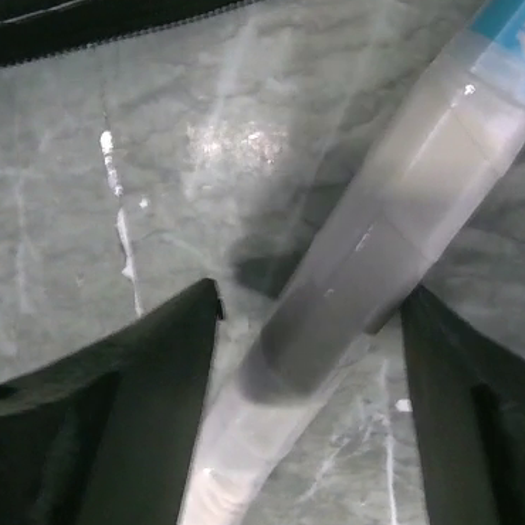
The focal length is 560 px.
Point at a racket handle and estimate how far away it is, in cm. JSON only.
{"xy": [345, 300], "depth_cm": 12.8}
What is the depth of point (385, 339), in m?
0.158
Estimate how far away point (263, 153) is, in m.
0.143
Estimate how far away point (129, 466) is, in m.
0.087
